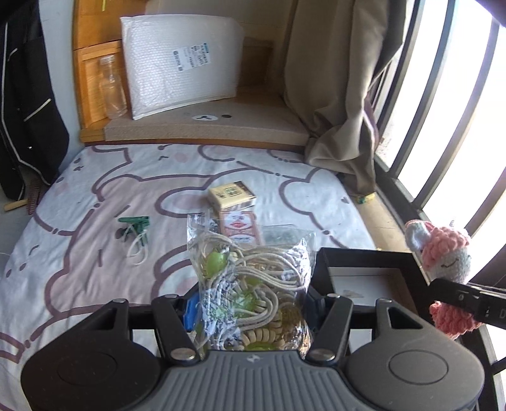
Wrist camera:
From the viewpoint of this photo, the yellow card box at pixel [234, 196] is 414 mm away.
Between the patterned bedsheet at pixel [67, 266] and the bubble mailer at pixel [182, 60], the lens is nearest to the patterned bedsheet.
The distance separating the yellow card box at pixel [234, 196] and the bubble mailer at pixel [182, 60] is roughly 475 mm.
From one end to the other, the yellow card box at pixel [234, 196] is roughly 77 mm.
